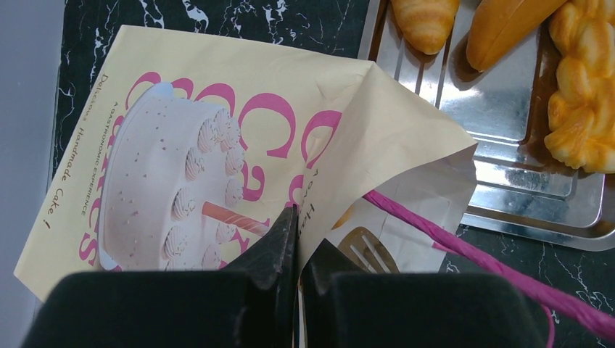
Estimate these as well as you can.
the depth at point (605, 167), in cm? It's roughly 25.9 cm from the lens.
Which one's nearer, point (300, 243) or point (61, 67)? Point (300, 243) is nearer.
From the camera's viewpoint, is point (303, 252) closer in than point (576, 104)? (yes/no) yes
